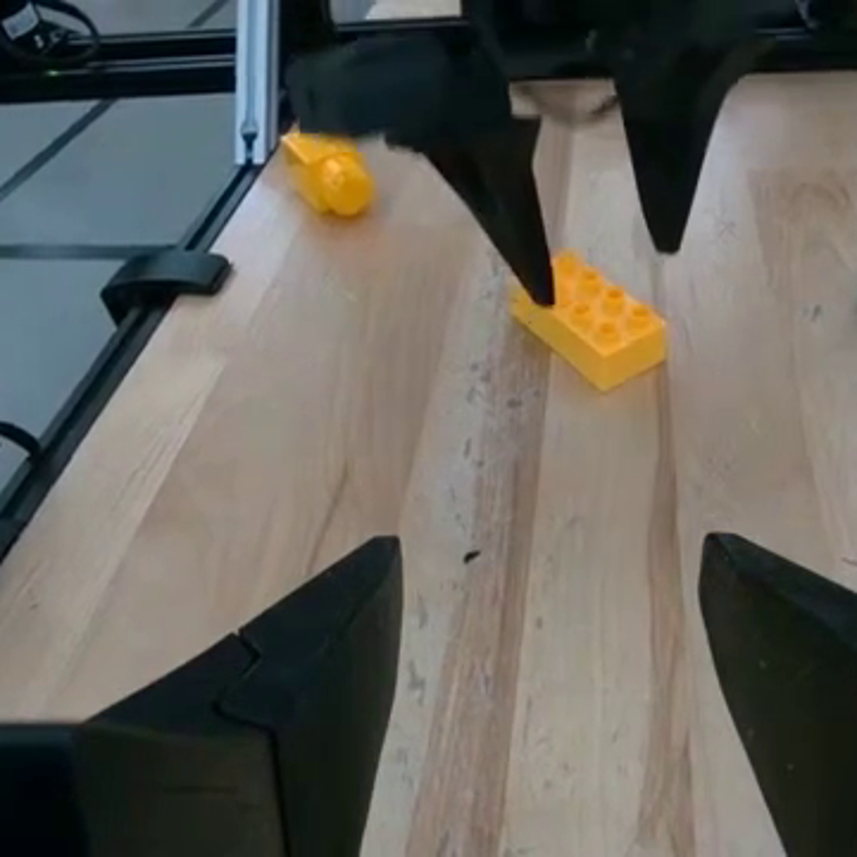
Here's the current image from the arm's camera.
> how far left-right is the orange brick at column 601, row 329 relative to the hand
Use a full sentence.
The horizontal offset in the image from the tool tip to the orange brick at column 601, row 329 is 36 mm right.
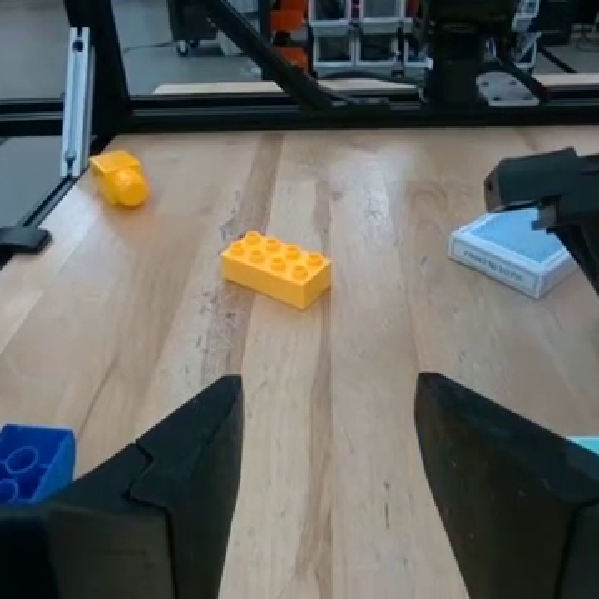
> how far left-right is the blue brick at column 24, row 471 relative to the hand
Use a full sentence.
The horizontal offset in the image from the tool tip to the blue brick at column 24, row 471 is 111 mm left.
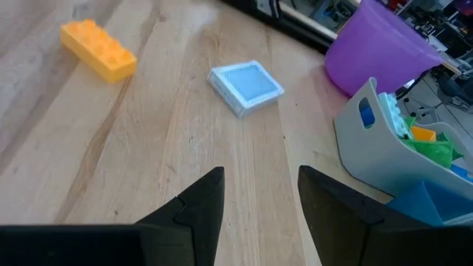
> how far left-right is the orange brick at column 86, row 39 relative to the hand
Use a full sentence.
The horizontal offset in the image from the tool tip to the orange brick at column 86, row 39 is 151 mm left.
